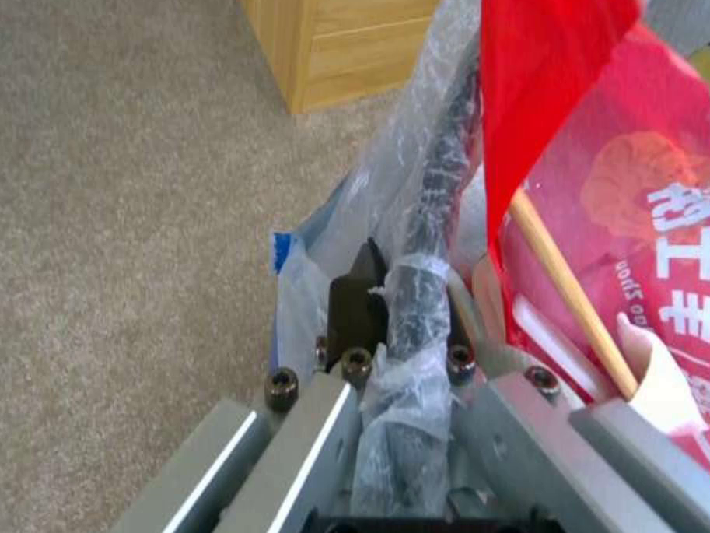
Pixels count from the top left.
I need to know if pixel x=164, y=128 is closer than 110 centimetres to the camera. Yes or no?
Yes.
What's the depth of pixel x=148, y=102 in this frame?
Roughly 47.2 centimetres.
Please report the distance between the lens and pixel x=190, y=286.
Roughly 39.1 centimetres.
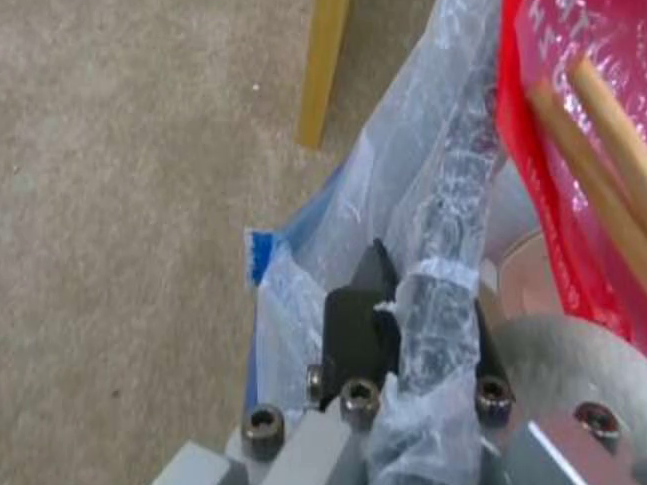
I need to know if pixel x=35, y=282 is closer than 22 centimetres to the camera. Yes or no?
No.
What's the depth of pixel x=279, y=72 in this frame?
Roughly 57.7 centimetres.
Please report the distance between the lens and pixel x=13, y=477.
Roughly 37.3 centimetres.
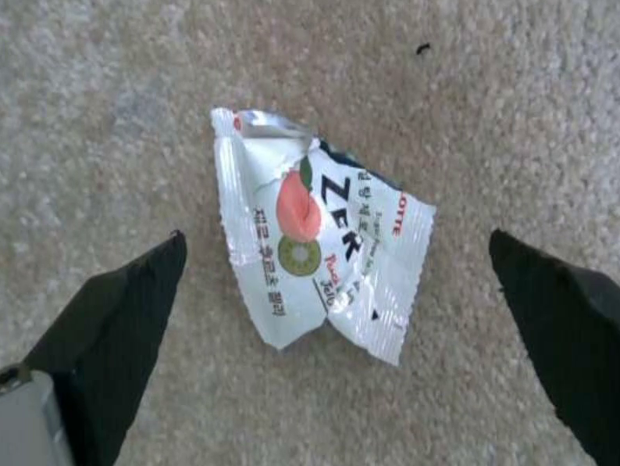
I need to know if pixel x=186, y=295 is closer than 10 centimetres to the camera. Yes or no?
No.
What's the depth of pixel x=461, y=315 in this frame?
Roughly 14.9 centimetres.
Please report the distance between the lens and the white wrapper at x=321, y=234.
Roughly 14.1 centimetres.
